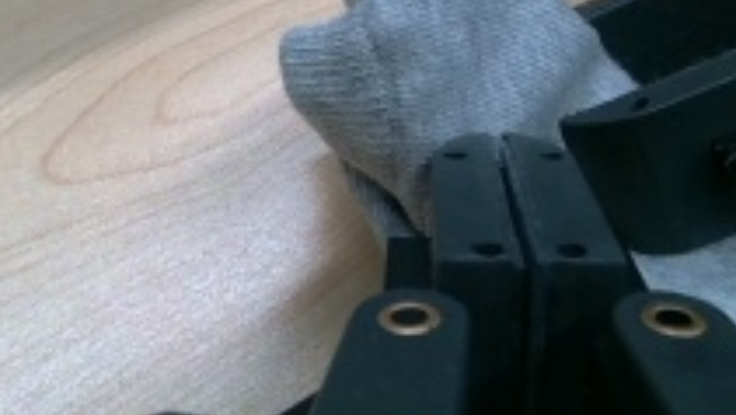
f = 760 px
1. depth of the surface at (x=127, y=399)
Estimated at 11.2 cm.
2. distance from camera to the surface at (x=308, y=162)?
Estimated at 13.9 cm.
3. Which is farther out, the surface at (x=15, y=207) or the surface at (x=566, y=228)?
It would be the surface at (x=15, y=207).
4. Which is nearer in depth, the surface at (x=158, y=183) or the surface at (x=319, y=106)?
The surface at (x=319, y=106) sits closer.
5. Depth to the surface at (x=472, y=169), please.
I'd say 9.1 cm.
